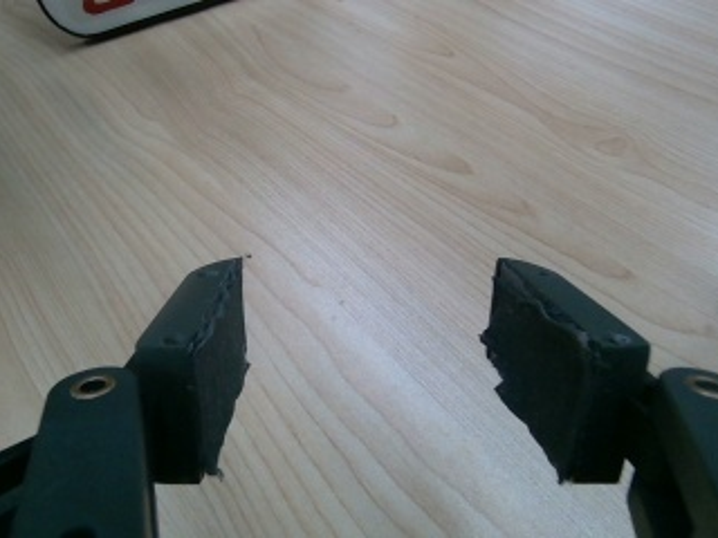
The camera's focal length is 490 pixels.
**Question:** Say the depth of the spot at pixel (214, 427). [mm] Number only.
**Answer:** 78

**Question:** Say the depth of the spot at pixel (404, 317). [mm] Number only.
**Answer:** 200

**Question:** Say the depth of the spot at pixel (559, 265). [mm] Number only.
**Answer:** 208

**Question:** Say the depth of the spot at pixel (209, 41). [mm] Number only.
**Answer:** 319

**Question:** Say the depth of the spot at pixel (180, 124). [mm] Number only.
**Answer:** 276

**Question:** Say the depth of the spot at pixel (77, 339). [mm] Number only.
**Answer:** 205

